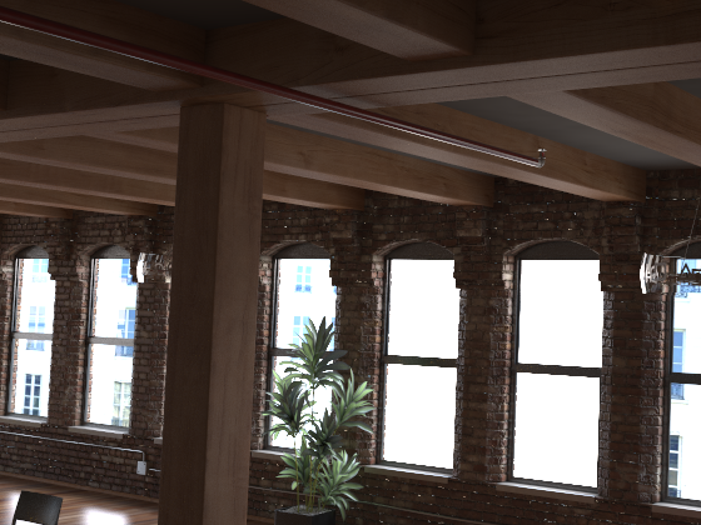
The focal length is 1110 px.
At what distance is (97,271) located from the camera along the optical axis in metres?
13.5

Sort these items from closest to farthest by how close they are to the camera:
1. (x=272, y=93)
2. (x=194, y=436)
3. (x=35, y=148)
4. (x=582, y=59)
(x=582, y=59) < (x=272, y=93) < (x=194, y=436) < (x=35, y=148)

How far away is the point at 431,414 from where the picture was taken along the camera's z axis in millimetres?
10353

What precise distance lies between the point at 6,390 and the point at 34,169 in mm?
5577

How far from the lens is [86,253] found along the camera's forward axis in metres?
13.5

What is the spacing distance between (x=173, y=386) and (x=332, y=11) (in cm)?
227

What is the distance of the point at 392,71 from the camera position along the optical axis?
444 cm

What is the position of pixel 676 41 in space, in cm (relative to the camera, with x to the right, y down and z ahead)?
(111, -75, 368)

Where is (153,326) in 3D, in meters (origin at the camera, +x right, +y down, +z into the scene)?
(-2.17, 0.71, 12.58)

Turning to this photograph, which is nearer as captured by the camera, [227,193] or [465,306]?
[227,193]

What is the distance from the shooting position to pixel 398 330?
35.1 ft

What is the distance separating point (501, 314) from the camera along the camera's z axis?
386 inches

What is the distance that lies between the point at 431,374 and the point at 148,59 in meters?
6.70

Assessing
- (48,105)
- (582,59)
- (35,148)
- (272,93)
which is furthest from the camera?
(35,148)

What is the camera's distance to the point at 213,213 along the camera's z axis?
205 inches

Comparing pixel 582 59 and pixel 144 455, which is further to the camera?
pixel 144 455

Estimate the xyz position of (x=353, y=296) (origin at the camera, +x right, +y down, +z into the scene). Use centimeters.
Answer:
(4, 33, 1081)

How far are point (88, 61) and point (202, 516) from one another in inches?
81.5

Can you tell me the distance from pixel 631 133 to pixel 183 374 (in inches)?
101

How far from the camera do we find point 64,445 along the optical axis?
44.0ft

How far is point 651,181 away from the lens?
8.86 metres

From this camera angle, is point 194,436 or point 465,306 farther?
point 465,306

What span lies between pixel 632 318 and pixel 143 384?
234 inches
